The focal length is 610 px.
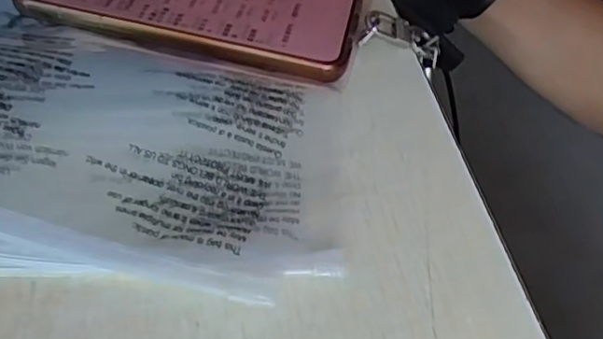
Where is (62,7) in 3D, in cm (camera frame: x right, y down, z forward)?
(-11.2, -7.5, 28.2)

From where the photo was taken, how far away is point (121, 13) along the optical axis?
28.2 centimetres

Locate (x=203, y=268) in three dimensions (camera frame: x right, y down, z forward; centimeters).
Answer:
(-3.2, 3.3, 20.0)

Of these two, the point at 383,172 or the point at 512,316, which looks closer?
the point at 512,316

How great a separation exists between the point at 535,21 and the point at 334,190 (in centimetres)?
21.5

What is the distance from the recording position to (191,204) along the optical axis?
0.221 metres

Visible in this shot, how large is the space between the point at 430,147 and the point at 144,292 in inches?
5.37

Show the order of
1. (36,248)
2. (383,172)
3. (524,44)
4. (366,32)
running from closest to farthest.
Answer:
(36,248) → (383,172) → (366,32) → (524,44)

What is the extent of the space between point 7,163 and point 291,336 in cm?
11.8

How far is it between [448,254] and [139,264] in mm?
110

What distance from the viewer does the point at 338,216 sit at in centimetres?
23.0

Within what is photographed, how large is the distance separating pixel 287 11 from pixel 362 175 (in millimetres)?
102

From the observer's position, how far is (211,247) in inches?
8.11

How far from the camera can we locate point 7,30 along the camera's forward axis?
0.922 ft

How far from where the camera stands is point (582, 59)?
1.271 ft

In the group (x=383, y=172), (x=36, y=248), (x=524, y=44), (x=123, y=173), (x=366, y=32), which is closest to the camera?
(x=36, y=248)

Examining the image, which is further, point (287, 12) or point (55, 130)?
point (287, 12)

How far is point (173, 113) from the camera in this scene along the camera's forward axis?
243 millimetres

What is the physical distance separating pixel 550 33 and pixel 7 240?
329 millimetres

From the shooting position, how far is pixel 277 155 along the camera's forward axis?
240 mm

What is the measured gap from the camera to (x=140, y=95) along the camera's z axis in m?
0.248

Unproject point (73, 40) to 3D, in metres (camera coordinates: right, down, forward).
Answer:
(-0.102, -0.058, 0.271)

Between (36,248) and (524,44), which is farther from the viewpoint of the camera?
(524,44)
